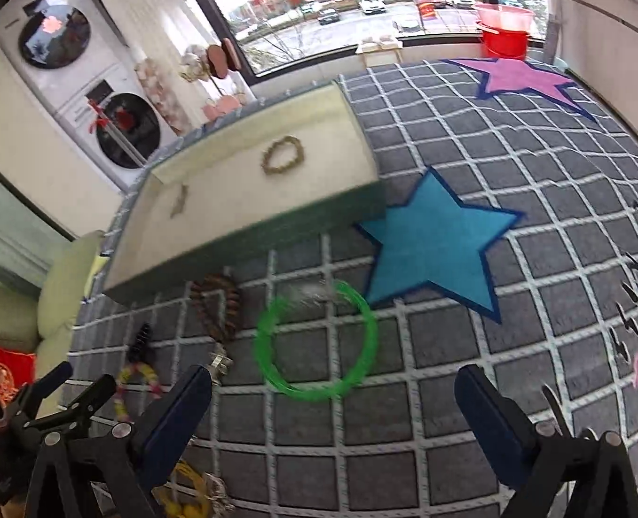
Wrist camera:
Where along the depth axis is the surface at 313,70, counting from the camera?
Its depth is about 1677 millimeters.
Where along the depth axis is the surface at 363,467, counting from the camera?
Its depth is about 122 millimeters.
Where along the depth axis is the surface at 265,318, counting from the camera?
Its depth is about 185 millimeters.
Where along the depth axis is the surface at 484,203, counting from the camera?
Its depth is about 183 millimeters.
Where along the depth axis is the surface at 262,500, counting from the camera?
Its depth is about 124 millimeters.
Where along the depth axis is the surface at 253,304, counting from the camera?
Its depth is about 203 millimeters.
